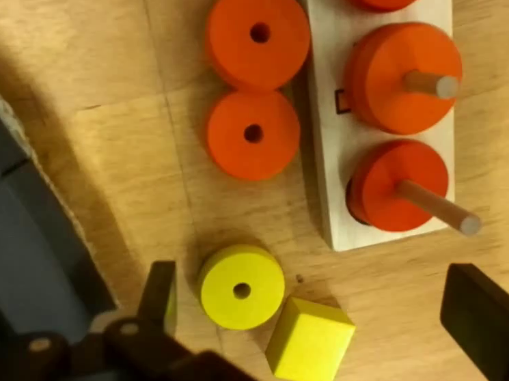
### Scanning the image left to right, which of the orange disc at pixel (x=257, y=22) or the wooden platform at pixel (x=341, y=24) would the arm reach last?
the wooden platform

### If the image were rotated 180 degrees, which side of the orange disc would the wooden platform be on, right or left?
left

